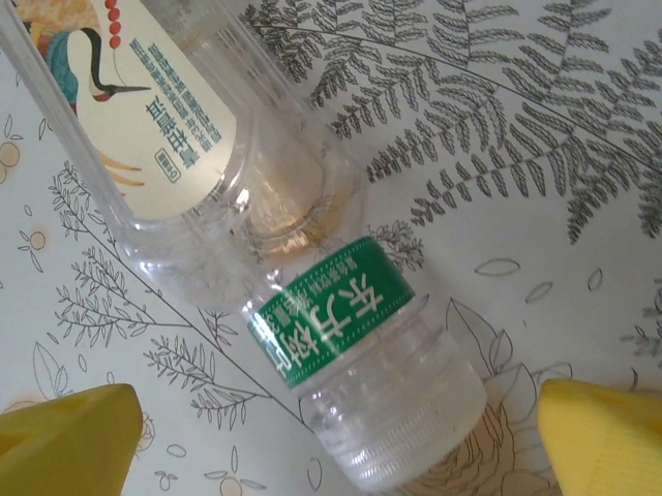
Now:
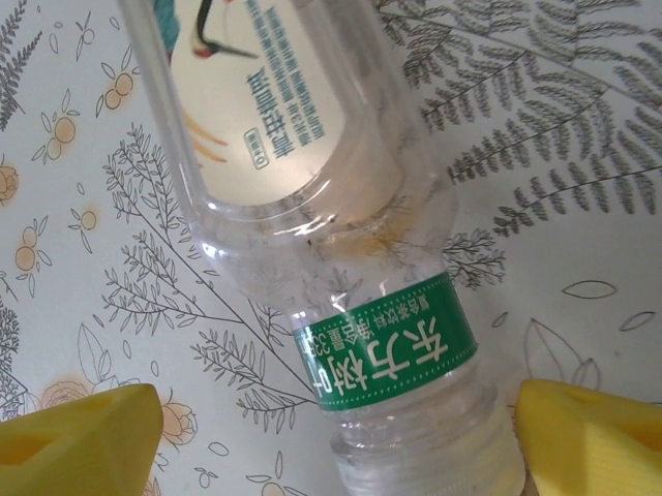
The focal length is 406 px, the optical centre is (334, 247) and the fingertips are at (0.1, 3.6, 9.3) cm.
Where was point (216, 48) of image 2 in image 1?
[113, 90]
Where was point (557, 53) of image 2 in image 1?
[453, 58]
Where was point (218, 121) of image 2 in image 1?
[129, 151]
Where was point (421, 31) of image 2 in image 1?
[335, 44]
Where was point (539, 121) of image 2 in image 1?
[443, 119]
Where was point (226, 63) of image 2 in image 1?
[124, 100]
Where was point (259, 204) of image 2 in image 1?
[180, 212]
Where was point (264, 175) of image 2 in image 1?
[179, 185]
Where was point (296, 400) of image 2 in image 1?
[245, 395]
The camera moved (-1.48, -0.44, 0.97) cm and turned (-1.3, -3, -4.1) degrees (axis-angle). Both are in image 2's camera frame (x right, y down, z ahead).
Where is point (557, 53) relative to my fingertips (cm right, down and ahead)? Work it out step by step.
In image 1: (453, 58)
Lens distortion: small
Corrected for the turn = (453, 58) rotated by (1.3, 3, 4.1) degrees = (492, 53)
Shift in x = 492 − 557 = -65 px
Pixels from centre = 492 − 334 = 158 px
Depth = (focal length × move right − pixels from centre × move ahead) / shift = (406 × (-1.48) − 158 × 0.97) / (-65) = (-600.88 − 153.26) / (-65) = -754.14 / (-65) = 11.6 cm
Right of the camera ≈ 6.5 cm
Down from the camera ≈ -5.7 cm
Offset = (right, down, depth) − fingertips = (6.5, -5.7, 11.6) − (0.1, 3.6, 9.3) = (6.4, -9.3, 2.3) cm
Would closing now pinch that exact spot? no
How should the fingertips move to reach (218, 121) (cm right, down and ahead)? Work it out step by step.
In image 1: (129, 151)
Lens distortion: small
Corrected for the turn = (129, 151) rotated by (1.3, 3, 4.1) degrees = (161, 130)
Shift in x = 161 − 218 = -57 px
Pixels from centre = 161 − 334 = -173 px
Depth = (focal length × move right − pixels from centre × move ahead) / shift = (406 × (-1.48) − (-173) × 0.97) / (-57) = (-600.88 − (-167.81)) / (-57) = -433.07 / (-57) = 7.6 cm
Right of the camera = (x − centre x) × depth / focal length = (218 − 334) × 7.6 / 406 = -2.2 cm
Down from the camera = (y − centre y) × depth / focal length = (121 − 247) × 7.6 / 406 = -2.4 cm
Offset = (right, down, depth) − fingertips = (-2.2, -2.4, 7.6) − (0.1, 3.6, 9.3) = (-2.3, -6.0, -1.7) cm
Would closing now pinch that exact spot? no
